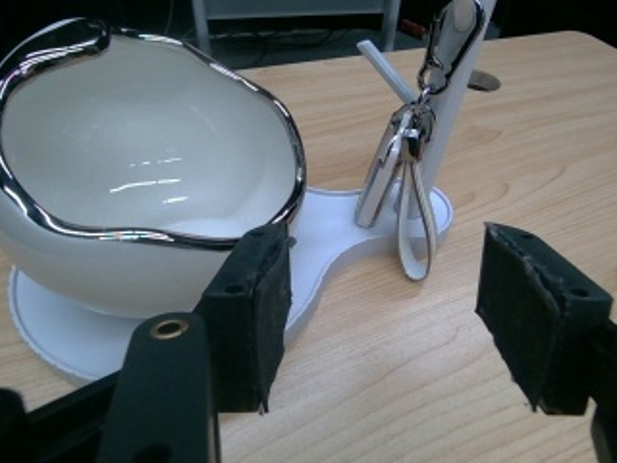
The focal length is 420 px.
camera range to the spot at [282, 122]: 8.5 inches.
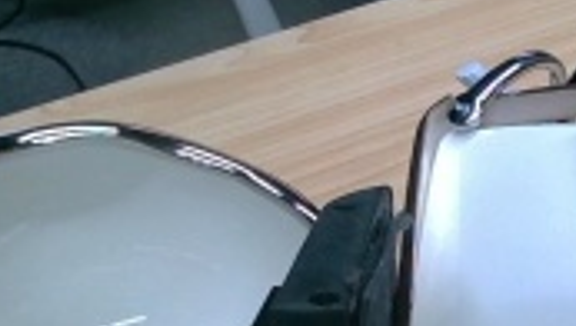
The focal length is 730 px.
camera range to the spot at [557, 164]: 3.6 inches.
